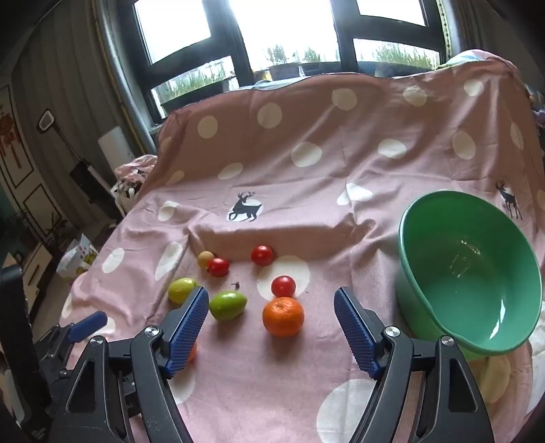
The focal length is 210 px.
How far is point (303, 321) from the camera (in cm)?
19.4
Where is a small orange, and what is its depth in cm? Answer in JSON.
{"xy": [282, 312], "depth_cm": 19.2}
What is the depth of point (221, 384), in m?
0.18
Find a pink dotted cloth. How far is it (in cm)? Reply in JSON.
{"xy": [333, 156], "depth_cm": 41.4}
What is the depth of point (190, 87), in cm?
100.4
